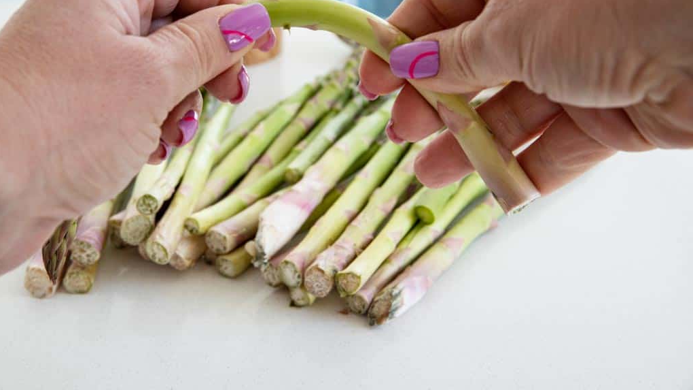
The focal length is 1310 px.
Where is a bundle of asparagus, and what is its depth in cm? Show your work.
Pixel: (287, 205)
Endpoints: (52, 235), (489, 196)
Apparent span = sqrt((489 - 52)^2 + (235 - 196)^2) = 439 px
Physical span: about 23.8 cm
Depth = focal length * physical span / apparent span = 1310 * 23.8 / 439 = 71.0 cm
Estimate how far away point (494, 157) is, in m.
0.642
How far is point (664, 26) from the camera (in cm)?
51.5
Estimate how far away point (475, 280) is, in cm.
69.4
